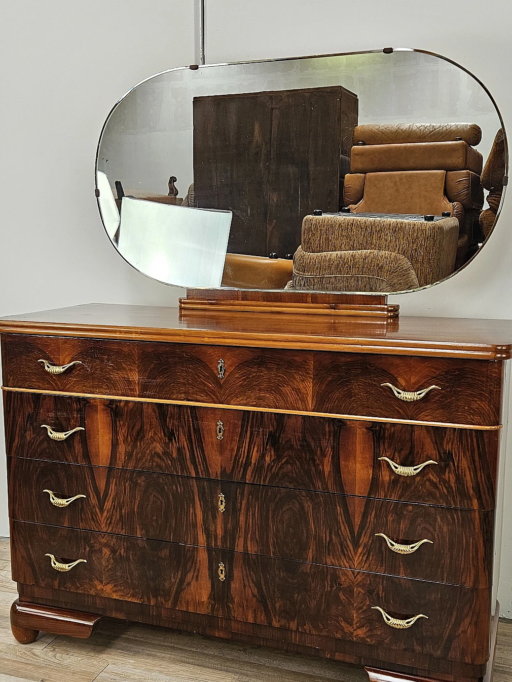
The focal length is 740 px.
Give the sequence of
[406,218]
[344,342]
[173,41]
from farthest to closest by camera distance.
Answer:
[173,41] → [406,218] → [344,342]

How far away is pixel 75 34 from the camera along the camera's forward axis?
2439 mm

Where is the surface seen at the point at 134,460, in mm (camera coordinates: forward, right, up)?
(1835, -303, -297)

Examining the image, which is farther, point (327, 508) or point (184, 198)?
point (184, 198)

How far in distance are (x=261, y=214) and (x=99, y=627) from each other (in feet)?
4.12

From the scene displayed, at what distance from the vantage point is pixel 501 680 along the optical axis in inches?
72.7

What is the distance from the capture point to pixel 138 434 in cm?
182

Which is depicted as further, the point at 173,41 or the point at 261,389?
the point at 173,41

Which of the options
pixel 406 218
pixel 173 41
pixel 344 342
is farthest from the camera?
pixel 173 41

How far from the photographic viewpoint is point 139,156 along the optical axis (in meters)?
2.24

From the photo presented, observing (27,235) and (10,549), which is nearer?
(10,549)

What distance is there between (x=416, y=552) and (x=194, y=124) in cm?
133

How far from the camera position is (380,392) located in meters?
1.61

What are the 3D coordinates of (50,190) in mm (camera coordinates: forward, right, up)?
(2540, -698, 511)

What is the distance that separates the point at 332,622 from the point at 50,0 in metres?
2.09

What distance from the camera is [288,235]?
2054 mm

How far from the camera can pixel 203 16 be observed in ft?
7.51

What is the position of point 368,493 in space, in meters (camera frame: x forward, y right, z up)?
(1.65, 0.25, -0.34)

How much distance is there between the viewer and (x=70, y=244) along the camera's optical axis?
2.54 metres

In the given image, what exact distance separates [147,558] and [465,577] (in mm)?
769

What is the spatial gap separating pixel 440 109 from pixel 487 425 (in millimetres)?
870

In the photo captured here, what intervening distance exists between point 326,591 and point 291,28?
5.17ft

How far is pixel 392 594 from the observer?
165 centimetres
